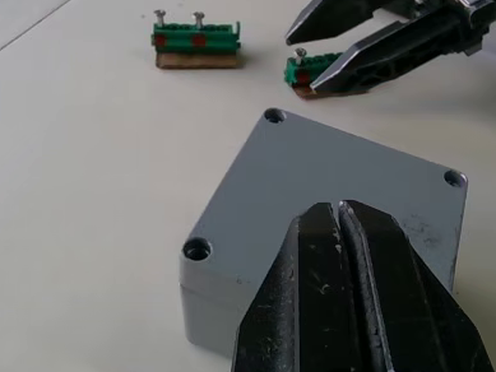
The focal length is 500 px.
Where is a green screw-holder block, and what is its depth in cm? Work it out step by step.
Pixel: (172, 36)
Edge pixels: (152, 39), (238, 38)
Apparent size = √((238 − 152)² + (39 − 38)²) = 86 px
True size ≈ 4.7 cm
Distance from the camera = focal length × true size / apparent size = 500 × 4.7 / 86 = 27.3 cm
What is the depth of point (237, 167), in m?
0.17
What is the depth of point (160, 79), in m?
0.27
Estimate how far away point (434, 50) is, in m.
0.24
